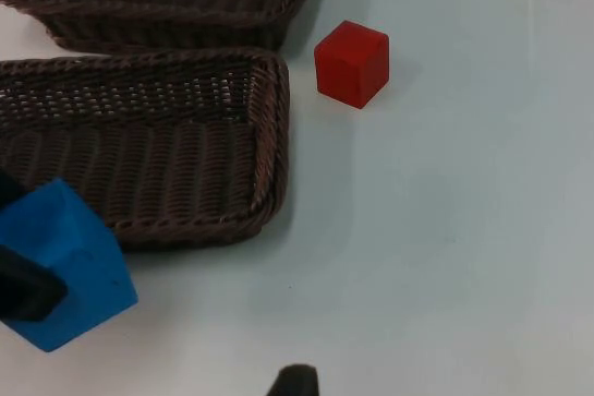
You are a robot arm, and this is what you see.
**Question:** Does the red cube seen at (351, 62) measure less than 4.8 centimeters from side to side?
**Answer:** No.

**Question:** Order the red cube seen at (351, 62) and the blue cube seen at (65, 259) by distance to the camera: which is closest?
**Answer:** The blue cube.

